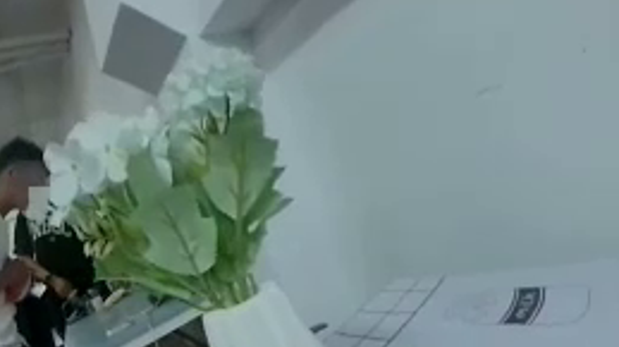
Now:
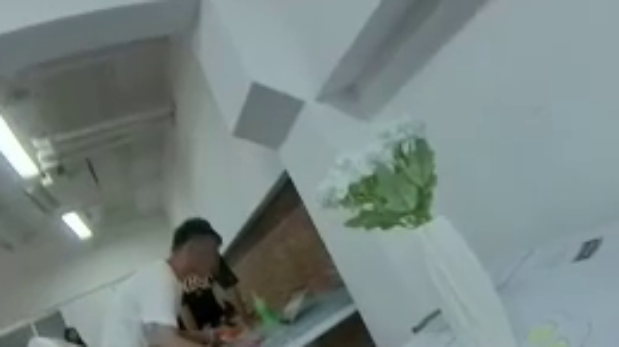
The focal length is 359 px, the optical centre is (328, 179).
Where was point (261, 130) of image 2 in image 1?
[136, 67]
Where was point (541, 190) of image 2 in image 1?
[465, 197]
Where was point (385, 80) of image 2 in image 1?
[291, 24]
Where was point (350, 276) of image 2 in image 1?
hidden
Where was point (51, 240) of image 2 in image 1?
out of view
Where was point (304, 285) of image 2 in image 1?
hidden
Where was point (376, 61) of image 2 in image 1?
out of view
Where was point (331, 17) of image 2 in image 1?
out of view
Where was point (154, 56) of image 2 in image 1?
out of view
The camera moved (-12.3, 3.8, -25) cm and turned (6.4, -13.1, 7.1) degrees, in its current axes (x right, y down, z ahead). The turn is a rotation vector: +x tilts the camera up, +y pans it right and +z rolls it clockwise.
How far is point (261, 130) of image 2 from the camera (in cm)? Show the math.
Match in image 1: (136, 67)
Lens distortion: too large to triangulate
Depth ≈ 148.3 cm
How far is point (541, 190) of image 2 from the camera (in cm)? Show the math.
Match in image 1: (465, 197)
Lens distortion: too large to triangulate
Depth ≈ 85.3 cm
